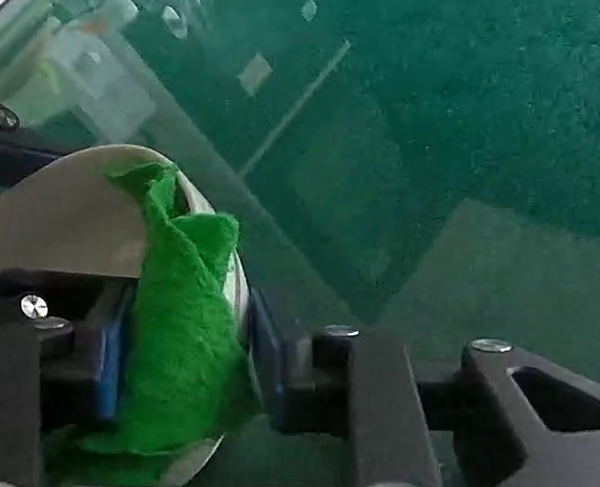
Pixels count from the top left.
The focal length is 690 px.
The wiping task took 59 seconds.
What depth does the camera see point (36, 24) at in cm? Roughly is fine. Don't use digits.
Forty-six centimetres.
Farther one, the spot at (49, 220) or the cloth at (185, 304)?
The spot at (49, 220).
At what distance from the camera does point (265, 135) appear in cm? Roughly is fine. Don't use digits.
Twenty-six centimetres.
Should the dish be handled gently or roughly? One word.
Gently.
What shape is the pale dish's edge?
The edge of the pale dish is curved and rounded.
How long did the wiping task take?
The wiping task took 59 seconds.
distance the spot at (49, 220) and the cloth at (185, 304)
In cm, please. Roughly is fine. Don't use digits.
Ten centimetres.
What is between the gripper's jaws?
It is a crumpled green cloth.
